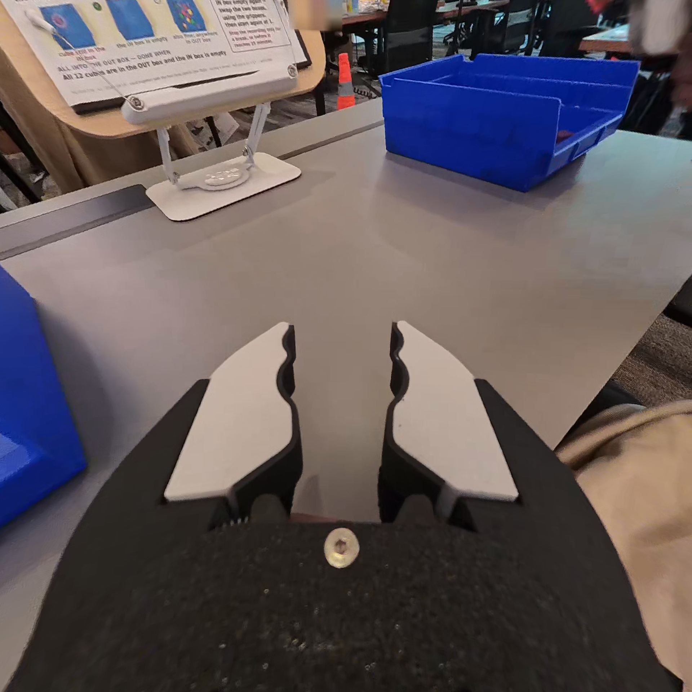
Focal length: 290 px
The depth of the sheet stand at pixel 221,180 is 47.0 centimeters.
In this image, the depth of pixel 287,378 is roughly 10.1 centimeters.
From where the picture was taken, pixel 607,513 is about 22.6 centimeters away.
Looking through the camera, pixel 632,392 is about 97.2 centimeters away.
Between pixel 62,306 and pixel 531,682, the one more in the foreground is pixel 531,682.
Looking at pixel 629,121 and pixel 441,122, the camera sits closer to pixel 441,122.
